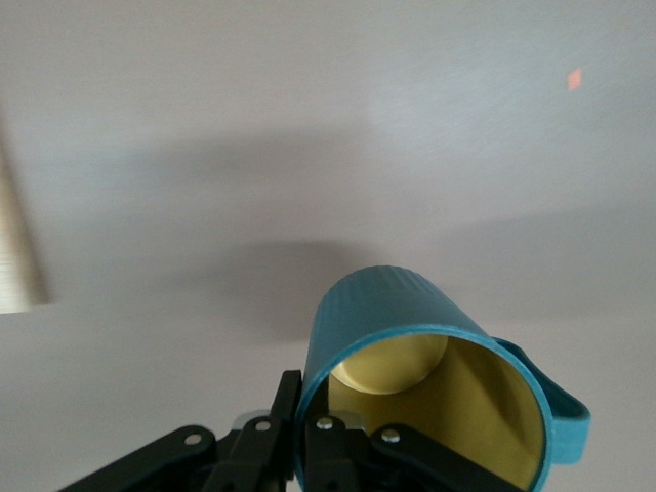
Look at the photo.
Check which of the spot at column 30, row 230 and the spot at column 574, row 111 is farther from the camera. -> spot at column 30, row 230
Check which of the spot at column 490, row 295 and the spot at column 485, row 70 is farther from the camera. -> spot at column 490, row 295
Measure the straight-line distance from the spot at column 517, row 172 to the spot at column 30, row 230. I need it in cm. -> 37.4
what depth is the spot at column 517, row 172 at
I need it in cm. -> 28.1
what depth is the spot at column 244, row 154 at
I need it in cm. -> 28.7
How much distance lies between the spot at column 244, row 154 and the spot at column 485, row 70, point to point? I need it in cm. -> 17.5
